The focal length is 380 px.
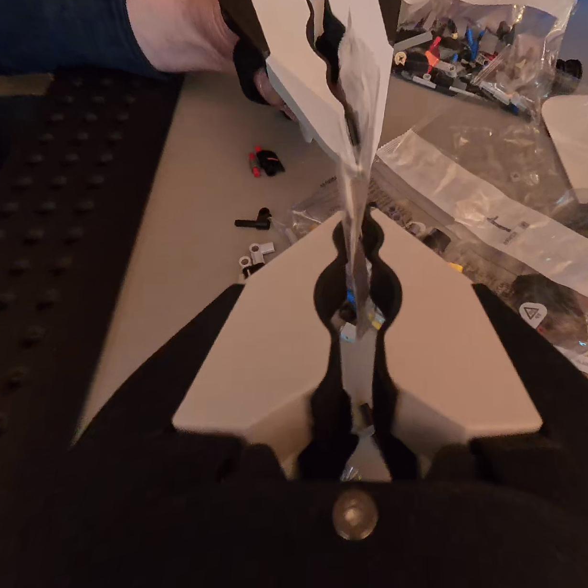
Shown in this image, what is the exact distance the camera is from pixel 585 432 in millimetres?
59

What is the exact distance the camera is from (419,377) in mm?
71

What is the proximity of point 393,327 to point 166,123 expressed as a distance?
31.1cm

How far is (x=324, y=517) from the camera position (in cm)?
5.3

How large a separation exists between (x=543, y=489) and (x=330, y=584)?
0.032 metres

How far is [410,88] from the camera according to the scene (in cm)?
32.8

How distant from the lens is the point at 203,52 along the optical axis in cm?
29.1

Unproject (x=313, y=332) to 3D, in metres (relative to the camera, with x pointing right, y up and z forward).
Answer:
(0.005, -0.008, 0.083)

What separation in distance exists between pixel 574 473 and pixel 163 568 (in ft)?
0.186

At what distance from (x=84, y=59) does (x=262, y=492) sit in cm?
38.8

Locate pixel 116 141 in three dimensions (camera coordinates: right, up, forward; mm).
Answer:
(-129, 117, 304)

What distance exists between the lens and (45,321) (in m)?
0.240

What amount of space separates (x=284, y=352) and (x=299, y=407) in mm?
12

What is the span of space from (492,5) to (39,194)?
0.398m

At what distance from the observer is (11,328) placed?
0.789ft

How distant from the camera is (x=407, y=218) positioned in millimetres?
262

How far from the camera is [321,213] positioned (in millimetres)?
265

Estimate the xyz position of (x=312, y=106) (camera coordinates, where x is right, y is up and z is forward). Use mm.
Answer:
(9, 81, 158)
